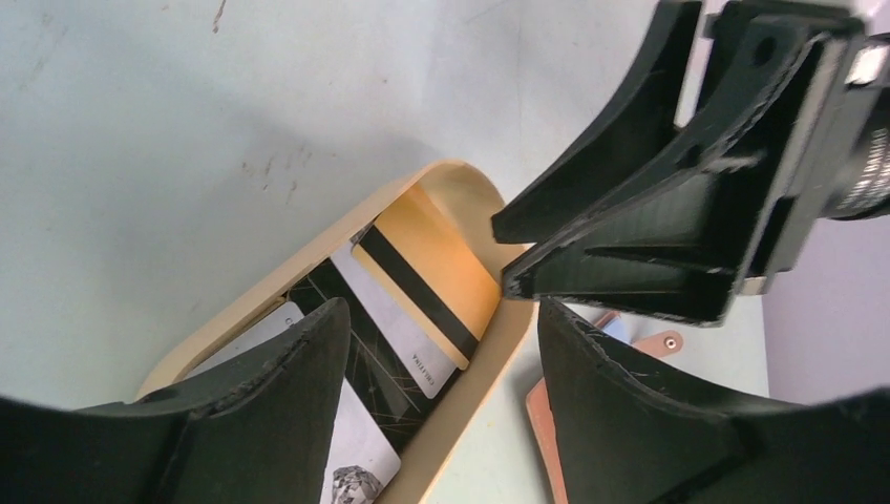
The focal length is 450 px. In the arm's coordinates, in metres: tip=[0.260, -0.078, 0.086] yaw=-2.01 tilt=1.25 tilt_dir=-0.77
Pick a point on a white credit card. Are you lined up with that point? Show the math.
White credit card: at (424, 359)
Where the gripper would land if it went straight down: (325, 323)
Offset right in the image ≈ 0.038 m
Offset up in the image ≈ -0.015 m
Image right, in the arm's axes = (cos(yaw), sin(yaw)) = (cos(-2.01), sin(-2.01)) = (-0.425, -0.905)
Image up, in the arm's axes = (-sin(yaw), cos(yaw)) = (0.905, -0.425)
Move = offset right × image right + offset up × image up = 0.038 × (-0.425, -0.905) + (-0.015) × (0.905, -0.425) = (-0.030, -0.028) m
New position = tip + move = (0.260, -0.078) + (-0.030, -0.028) = (0.230, -0.106) m
Distance to move = √((-0.030)² + (-0.028)²) = 0.041 m
Lined up (within 0.02 m)? 0.041 ≥ 0.02, so no
